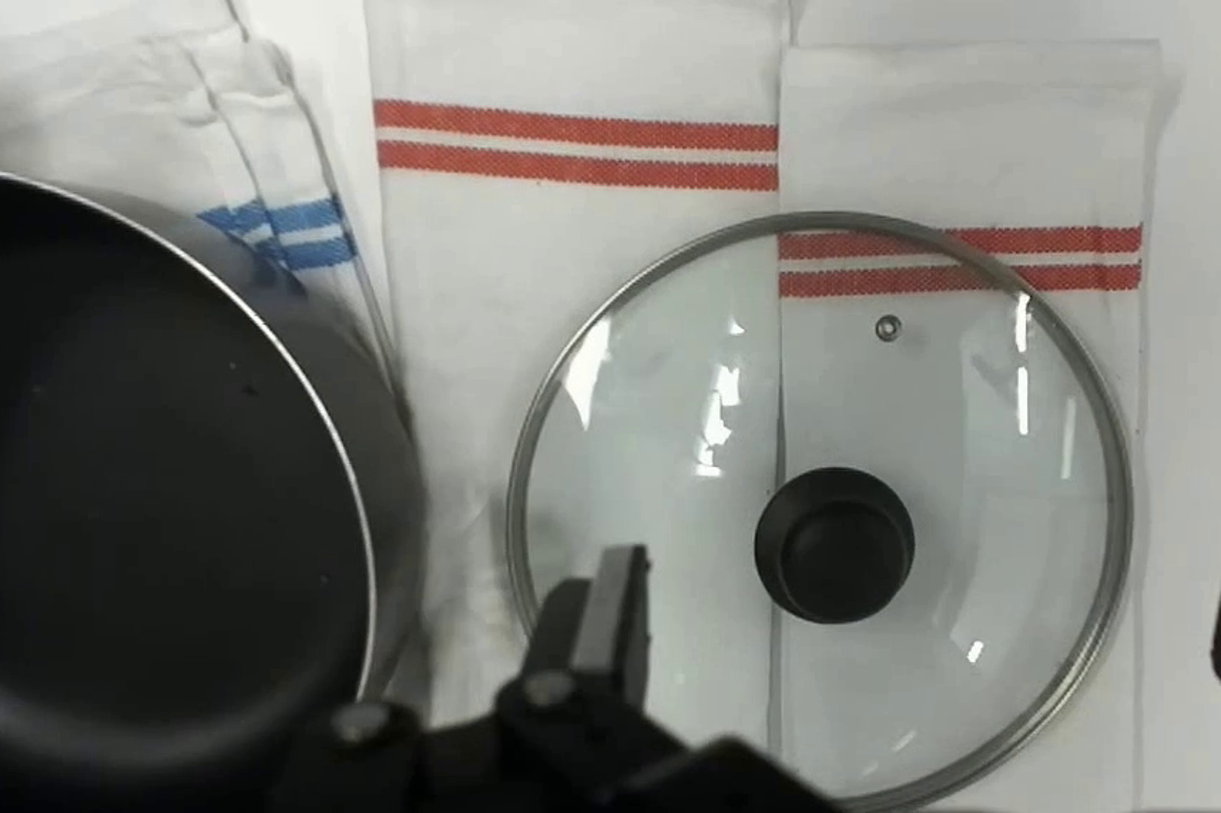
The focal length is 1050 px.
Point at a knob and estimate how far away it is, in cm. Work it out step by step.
Position in the image: (835, 546)
Edges: (753, 539), (914, 552)
Size in the image = √((914 − 753)² + (552 − 539)²) = 162 px
Actual size ≈ 5.9 cm
Depth = focal length × actual size / size in the image = 1050 × 5.9 / 162 = 38.2 cm
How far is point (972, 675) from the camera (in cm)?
43.7
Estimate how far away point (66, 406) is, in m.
0.40
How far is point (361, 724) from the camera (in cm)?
10.5
